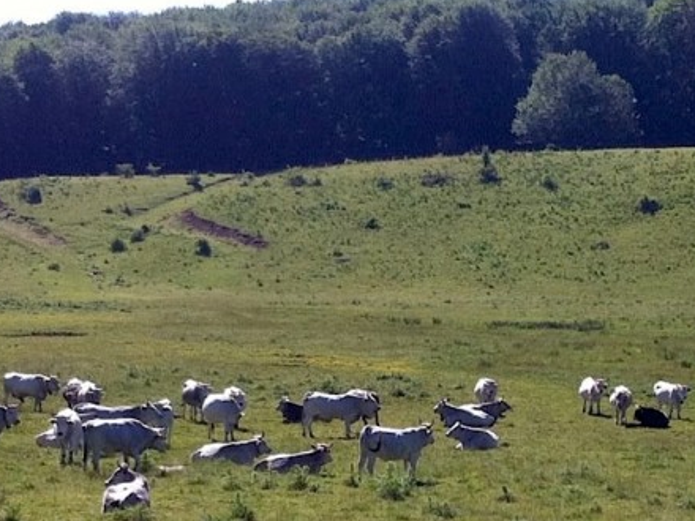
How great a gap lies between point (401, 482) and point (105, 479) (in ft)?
20.5

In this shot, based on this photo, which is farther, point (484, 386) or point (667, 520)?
point (484, 386)

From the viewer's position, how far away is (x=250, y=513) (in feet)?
77.9

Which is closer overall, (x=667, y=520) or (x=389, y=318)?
(x=667, y=520)

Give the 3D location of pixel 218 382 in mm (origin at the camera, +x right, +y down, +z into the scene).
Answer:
(-4549, 4336, 47635)

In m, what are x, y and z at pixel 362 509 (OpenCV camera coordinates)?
(0.28, 4.66, 25.05)

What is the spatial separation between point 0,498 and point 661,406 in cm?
2420

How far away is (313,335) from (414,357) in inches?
399

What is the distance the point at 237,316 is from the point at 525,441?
138ft

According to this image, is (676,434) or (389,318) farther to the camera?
(389,318)

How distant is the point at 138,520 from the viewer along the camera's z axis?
23138mm

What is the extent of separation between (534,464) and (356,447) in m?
5.06

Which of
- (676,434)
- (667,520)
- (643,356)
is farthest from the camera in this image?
(643,356)

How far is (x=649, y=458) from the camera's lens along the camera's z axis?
32516 mm

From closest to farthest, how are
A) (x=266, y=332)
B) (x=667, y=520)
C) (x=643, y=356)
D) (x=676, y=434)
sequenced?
(x=667, y=520), (x=676, y=434), (x=643, y=356), (x=266, y=332)

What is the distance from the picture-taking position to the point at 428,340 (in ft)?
210

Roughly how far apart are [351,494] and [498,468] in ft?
17.3

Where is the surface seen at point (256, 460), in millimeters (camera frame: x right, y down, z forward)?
(-2103, 4637, 31154)

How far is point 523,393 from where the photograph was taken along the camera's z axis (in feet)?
153

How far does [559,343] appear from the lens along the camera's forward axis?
61726mm

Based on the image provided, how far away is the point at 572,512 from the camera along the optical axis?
25.0 m

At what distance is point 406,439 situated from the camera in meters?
28.9

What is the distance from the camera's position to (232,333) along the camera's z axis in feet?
220
